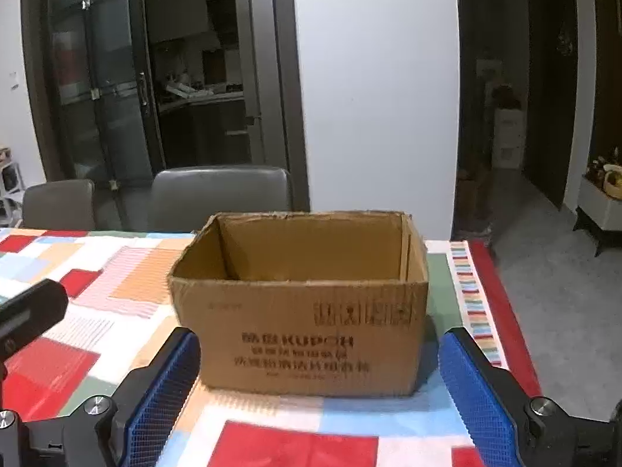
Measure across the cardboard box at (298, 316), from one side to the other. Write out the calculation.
Real size ~ 20.5 cm
Edge pixels: (298, 212), (298, 393)
Size in pixels = 393 - 212 = 181 px
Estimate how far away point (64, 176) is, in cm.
179.1
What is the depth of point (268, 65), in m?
1.42
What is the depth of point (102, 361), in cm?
40.9
